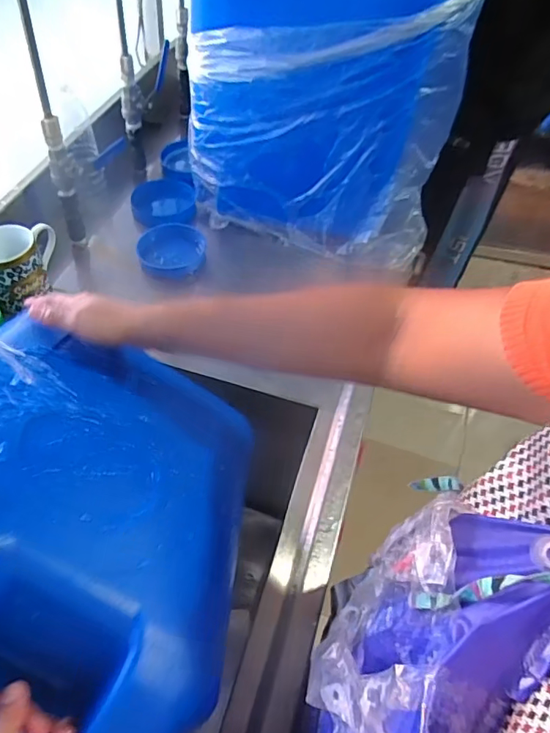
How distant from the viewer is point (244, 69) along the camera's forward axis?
702 millimetres

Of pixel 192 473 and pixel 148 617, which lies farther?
pixel 192 473

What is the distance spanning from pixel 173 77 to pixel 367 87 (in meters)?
0.60

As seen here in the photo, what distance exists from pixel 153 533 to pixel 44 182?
66.9 centimetres

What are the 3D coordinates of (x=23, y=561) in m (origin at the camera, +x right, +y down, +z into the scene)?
(-0.163, 0.127, 0.281)

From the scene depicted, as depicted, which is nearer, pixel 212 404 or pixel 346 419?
pixel 212 404

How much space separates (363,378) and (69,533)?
268mm

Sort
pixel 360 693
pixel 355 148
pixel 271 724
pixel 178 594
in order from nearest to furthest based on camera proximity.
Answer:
pixel 360 693 < pixel 178 594 < pixel 271 724 < pixel 355 148

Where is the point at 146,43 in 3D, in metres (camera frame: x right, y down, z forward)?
(-0.308, -0.727, 1.172)

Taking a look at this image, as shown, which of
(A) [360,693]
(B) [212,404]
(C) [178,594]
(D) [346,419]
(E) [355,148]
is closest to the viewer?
(A) [360,693]

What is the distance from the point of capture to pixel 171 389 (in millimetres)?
529

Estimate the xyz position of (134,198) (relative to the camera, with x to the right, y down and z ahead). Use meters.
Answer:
(-0.263, -0.299, 0.897)

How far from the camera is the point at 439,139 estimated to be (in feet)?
2.61

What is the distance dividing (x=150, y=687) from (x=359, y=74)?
726 mm

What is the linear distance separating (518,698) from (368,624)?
140mm

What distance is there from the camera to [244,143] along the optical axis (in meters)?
0.77

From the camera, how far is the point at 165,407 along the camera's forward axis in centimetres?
49.6

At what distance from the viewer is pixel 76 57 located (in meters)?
1.02

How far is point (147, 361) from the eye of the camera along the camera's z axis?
0.54 metres

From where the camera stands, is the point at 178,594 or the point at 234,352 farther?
the point at 234,352

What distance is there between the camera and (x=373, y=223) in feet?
2.77

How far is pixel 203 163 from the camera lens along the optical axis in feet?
2.74

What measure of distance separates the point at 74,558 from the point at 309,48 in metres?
0.67
